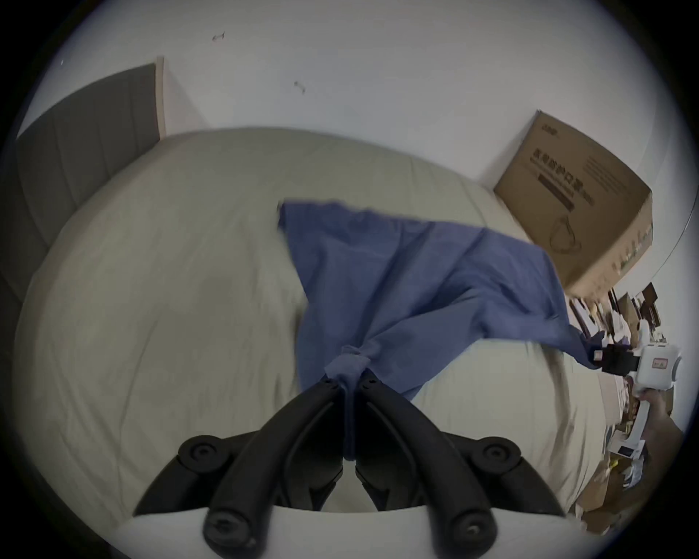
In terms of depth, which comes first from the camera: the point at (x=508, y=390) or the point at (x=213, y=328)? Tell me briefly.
the point at (x=213, y=328)
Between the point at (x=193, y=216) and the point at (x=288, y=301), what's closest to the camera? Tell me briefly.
Closer: the point at (x=288, y=301)
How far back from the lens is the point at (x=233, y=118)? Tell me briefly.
53.2 centimeters.
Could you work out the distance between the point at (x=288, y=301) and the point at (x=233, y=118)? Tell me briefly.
Around 80.0 centimeters, point to point.
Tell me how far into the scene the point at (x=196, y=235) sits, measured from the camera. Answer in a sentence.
The point at (x=196, y=235) sits about 21.2 centimeters away.
